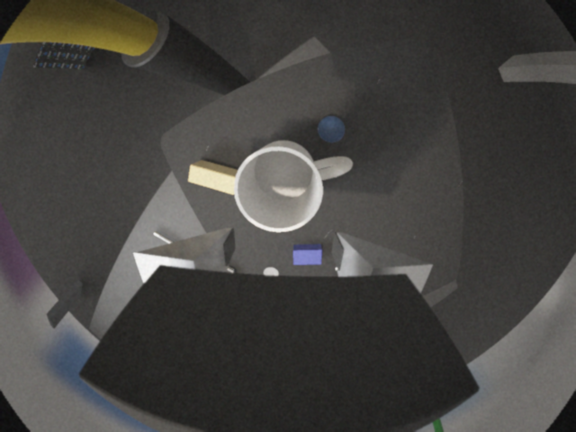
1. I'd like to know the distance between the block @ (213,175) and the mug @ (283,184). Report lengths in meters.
About 0.086 meters.
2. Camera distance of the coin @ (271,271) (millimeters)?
About 317 millimeters.
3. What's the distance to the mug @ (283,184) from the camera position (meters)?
About 0.258 meters.
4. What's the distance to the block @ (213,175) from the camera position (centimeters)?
About 22.7 centimeters.
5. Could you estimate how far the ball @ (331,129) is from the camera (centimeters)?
About 20.3 centimeters.
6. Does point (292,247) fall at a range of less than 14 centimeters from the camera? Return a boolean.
False
